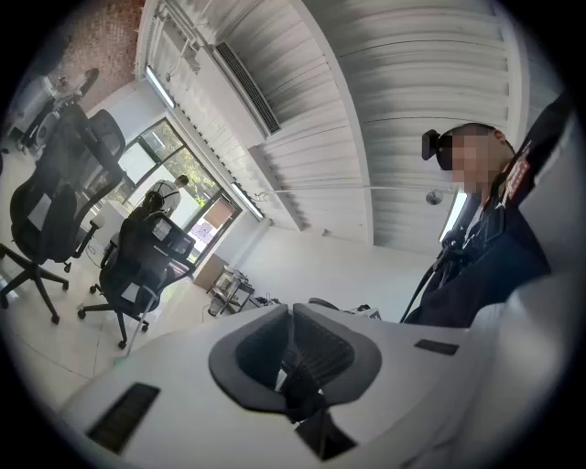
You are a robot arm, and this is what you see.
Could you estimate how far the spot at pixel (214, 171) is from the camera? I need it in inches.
167.2 in
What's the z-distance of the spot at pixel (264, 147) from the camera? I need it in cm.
289.2 cm
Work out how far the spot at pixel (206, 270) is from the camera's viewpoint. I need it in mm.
4441 mm
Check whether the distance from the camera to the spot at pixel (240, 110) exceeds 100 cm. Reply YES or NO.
YES
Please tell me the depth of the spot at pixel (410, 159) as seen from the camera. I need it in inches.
63.6 in
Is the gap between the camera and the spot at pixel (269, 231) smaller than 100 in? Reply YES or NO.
NO
